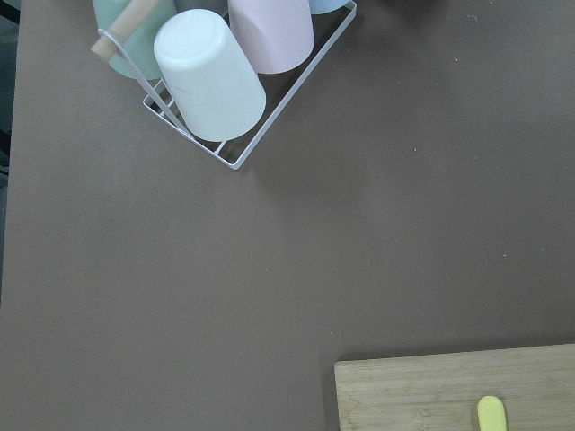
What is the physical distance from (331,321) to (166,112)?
254mm

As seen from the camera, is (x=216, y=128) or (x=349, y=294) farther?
(x=349, y=294)

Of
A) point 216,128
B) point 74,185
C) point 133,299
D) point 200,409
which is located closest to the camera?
point 216,128

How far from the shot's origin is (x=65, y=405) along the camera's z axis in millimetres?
415

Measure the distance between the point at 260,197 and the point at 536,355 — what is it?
11.61 inches

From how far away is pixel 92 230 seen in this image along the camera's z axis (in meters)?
0.451

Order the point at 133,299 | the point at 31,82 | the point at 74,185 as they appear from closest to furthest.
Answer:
the point at 133,299, the point at 74,185, the point at 31,82

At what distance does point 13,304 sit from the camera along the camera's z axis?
443 millimetres

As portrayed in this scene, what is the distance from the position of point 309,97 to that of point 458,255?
226mm

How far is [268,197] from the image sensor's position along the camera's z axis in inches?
17.22

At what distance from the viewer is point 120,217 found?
45.1 cm

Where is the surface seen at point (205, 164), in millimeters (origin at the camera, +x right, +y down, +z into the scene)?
(-90, -58, 453)

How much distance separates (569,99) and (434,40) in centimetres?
14.9

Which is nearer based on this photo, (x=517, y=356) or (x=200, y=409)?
(x=517, y=356)

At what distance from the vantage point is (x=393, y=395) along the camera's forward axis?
373 mm

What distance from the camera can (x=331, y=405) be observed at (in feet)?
1.273

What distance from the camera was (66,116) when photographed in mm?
485

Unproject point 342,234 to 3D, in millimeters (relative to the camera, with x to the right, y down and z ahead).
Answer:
(55, 17, 420)

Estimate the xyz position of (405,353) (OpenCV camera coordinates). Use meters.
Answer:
(0.110, 0.126, 0.390)

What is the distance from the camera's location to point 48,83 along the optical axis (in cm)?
49.7

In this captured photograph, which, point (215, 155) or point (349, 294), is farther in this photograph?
point (215, 155)

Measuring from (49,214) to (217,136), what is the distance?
0.236m

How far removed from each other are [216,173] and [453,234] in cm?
25.0
